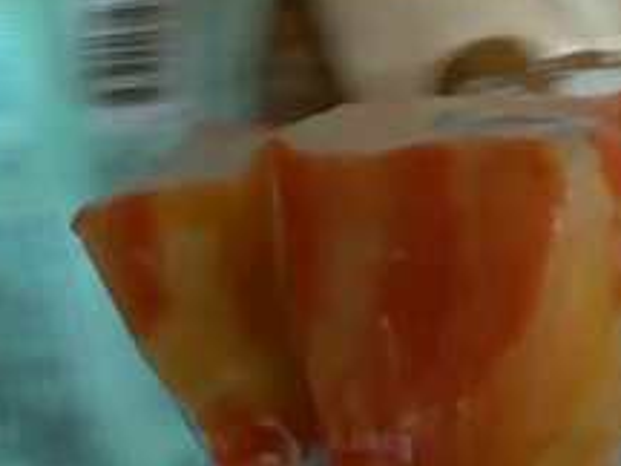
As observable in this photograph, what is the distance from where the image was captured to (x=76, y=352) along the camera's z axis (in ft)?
0.484

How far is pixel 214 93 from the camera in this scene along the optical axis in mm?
138

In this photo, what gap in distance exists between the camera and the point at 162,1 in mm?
136

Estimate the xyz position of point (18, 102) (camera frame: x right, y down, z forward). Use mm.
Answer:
(-41, -19, 139)

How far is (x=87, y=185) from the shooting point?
0.461 feet

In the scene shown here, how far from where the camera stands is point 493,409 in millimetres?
68

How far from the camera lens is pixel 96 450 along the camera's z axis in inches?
5.90

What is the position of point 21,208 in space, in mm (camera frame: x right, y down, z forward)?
(-41, -4, 143)

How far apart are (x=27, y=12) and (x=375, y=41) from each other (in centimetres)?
5.0

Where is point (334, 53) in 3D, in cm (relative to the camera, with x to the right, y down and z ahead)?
(0.4, -2.9, 15.2)

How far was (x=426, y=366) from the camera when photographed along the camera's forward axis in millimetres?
69

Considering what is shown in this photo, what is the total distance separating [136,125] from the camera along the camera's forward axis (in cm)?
13.8

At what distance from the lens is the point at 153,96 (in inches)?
5.39
